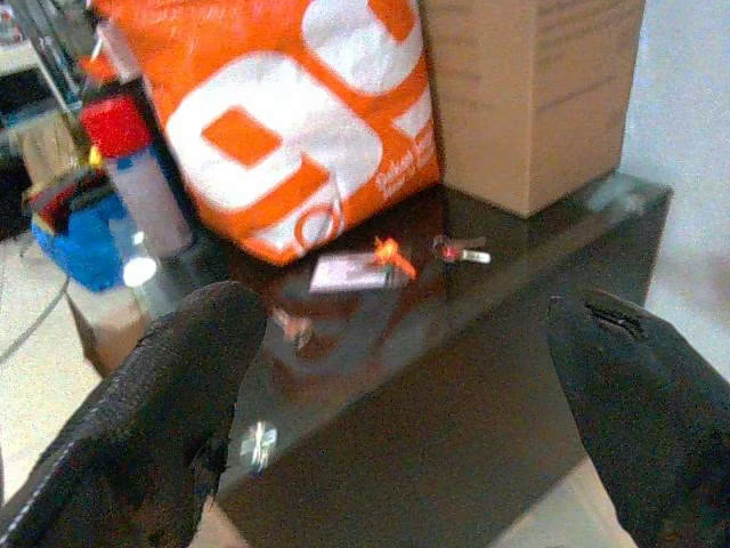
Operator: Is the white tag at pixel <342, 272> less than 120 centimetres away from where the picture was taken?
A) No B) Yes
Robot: B
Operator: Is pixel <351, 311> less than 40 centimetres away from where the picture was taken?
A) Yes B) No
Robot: B
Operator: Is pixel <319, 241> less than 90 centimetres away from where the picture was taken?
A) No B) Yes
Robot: B
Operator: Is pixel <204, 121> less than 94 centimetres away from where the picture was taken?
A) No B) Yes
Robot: B
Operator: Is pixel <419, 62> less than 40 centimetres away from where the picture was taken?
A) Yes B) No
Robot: B
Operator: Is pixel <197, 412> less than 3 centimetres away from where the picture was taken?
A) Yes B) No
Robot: B
